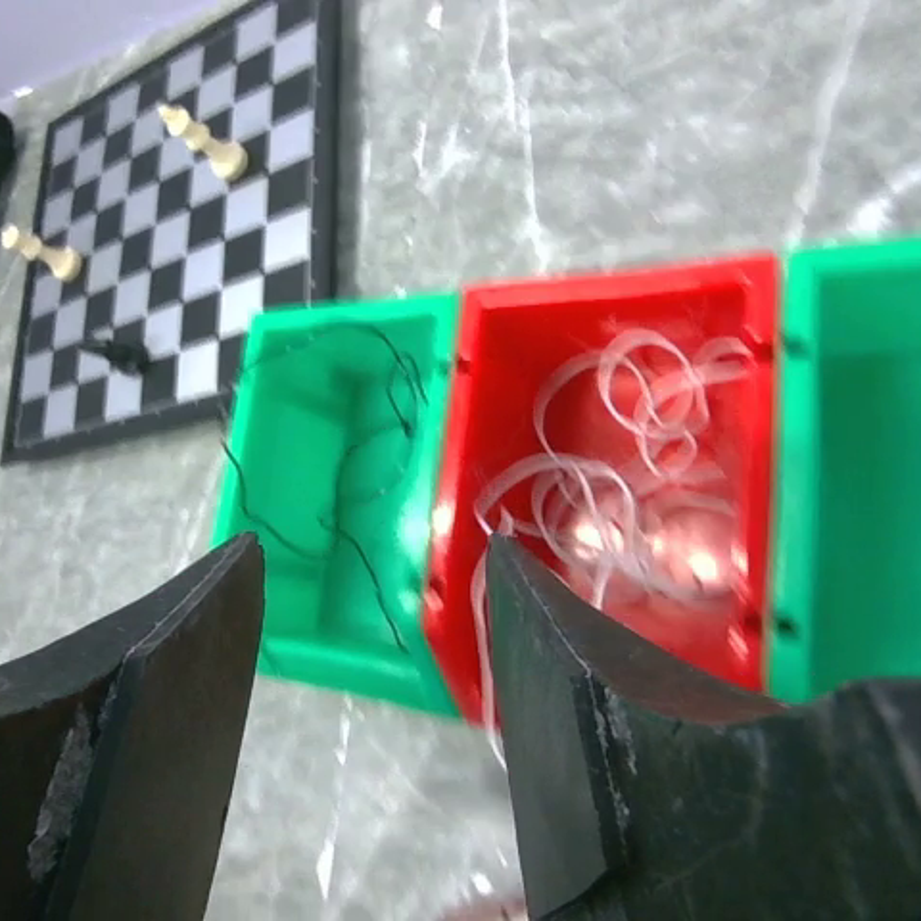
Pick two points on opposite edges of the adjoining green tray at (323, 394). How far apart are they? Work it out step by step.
True size: about 18.0 cm
Edges: (333, 688), (336, 304)
Size in pixels = sqrt((336 - 333)^2 + (688 - 304)^2) = 384 px
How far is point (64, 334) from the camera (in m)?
0.572
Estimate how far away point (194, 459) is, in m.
0.495
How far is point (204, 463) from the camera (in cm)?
49.0
